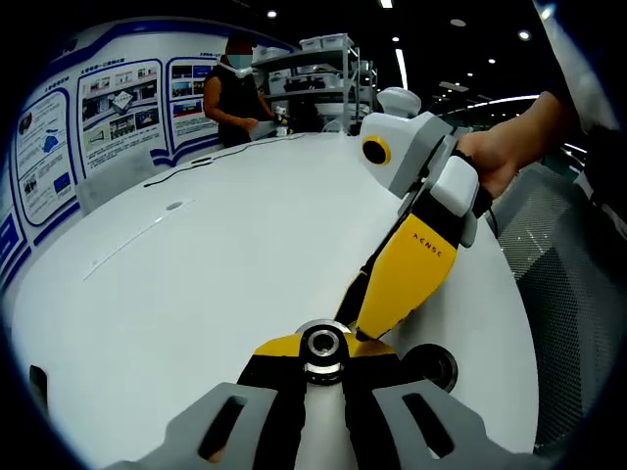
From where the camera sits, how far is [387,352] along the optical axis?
8.2 cm

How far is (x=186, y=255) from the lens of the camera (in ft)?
0.743

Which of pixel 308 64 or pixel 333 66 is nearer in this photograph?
pixel 308 64

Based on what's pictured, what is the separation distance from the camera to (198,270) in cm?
20.3

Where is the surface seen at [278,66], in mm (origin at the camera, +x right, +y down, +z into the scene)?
(-545, -2412, 2071)

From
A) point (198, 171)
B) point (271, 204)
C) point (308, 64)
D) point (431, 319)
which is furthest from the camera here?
point (308, 64)

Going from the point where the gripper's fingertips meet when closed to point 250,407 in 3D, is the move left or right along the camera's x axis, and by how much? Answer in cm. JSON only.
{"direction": "left", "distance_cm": 2.5}

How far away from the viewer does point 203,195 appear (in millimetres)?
402

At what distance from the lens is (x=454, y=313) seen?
147 mm

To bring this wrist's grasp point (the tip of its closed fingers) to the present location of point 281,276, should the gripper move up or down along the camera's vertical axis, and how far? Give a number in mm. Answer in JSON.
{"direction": "up", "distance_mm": 24}

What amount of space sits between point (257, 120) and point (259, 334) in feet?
5.125

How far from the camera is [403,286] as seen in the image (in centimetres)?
8.3

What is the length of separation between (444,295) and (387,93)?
188mm

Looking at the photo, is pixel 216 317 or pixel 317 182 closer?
pixel 216 317

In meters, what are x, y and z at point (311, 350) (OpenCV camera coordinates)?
(-0.004, 0.064, 0.109)

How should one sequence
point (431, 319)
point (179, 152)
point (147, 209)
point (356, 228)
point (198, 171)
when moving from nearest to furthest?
point (431, 319), point (356, 228), point (147, 209), point (198, 171), point (179, 152)

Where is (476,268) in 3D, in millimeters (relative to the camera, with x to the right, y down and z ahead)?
(187, 33, 192)

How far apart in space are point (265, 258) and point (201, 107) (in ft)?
8.076

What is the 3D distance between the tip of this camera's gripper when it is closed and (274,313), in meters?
0.059

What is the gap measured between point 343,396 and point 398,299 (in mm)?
78

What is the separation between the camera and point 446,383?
85 millimetres

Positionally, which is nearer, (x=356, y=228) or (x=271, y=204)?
(x=356, y=228)

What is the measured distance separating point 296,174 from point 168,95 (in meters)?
2.077

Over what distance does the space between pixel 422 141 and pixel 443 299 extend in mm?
138

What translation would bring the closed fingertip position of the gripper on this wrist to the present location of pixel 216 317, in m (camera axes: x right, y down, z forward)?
(-0.091, 0.007, 0.038)

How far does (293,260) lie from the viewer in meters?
0.217

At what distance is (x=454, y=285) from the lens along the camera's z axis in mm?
176
